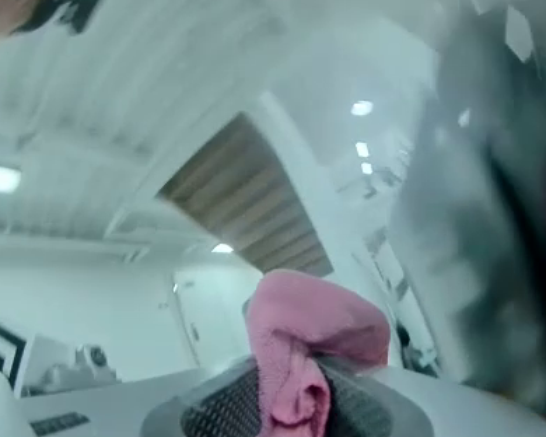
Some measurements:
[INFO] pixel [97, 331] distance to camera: 74.6 in
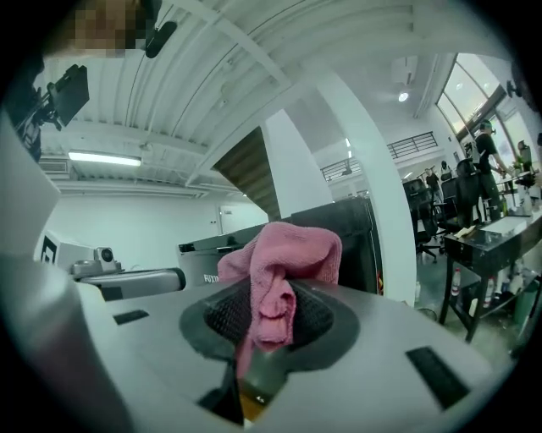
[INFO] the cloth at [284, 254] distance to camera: 3.6 in
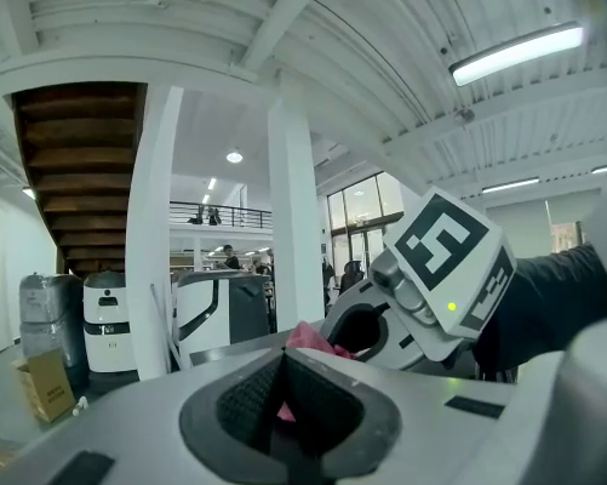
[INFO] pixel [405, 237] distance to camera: 5.5 in
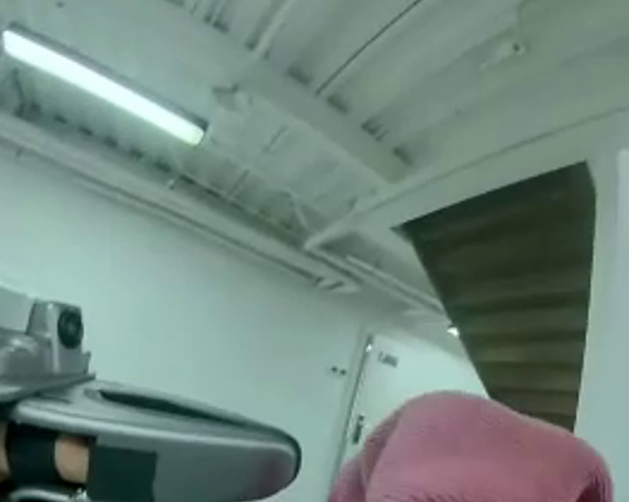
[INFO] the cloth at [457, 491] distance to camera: 2.8 in
